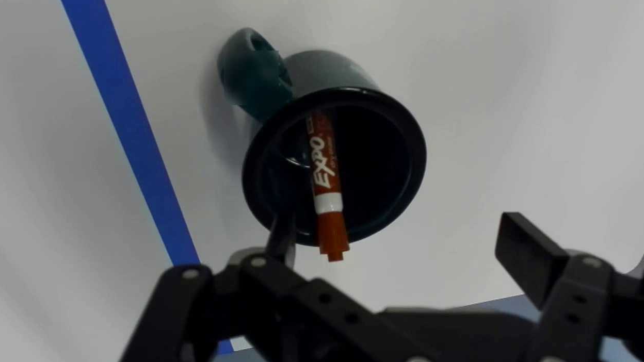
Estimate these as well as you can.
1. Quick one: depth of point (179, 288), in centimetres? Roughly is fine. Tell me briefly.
Along the camera's viewing axis, point (179, 288) is 10 centimetres out.
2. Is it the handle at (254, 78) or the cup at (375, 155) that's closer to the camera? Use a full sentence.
Of the handle at (254, 78) and the cup at (375, 155), nearest the camera position is the handle.
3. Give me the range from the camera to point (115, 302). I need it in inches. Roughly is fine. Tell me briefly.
Point (115, 302) appears at a camera distance of 14 inches.
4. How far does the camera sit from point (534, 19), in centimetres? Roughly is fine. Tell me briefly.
Looking through the camera, point (534, 19) is about 28 centimetres away.
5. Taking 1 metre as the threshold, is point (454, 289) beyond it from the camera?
no
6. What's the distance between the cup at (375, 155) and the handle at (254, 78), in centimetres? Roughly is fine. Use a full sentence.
The Euclidean distance from the cup at (375, 155) to the handle at (254, 78) measures 9 centimetres.
